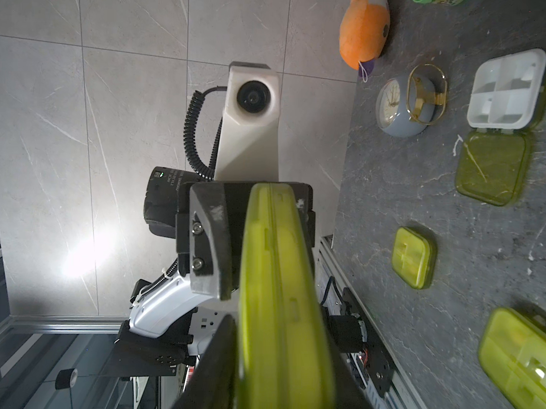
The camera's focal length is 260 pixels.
Check whether the yellow-green lid at column 412, row 254 measures more than 20 centimeters from side to side. nope
Need depth of the yellow-green lid at column 412, row 254 from the camera. approx. 37.0 centimeters
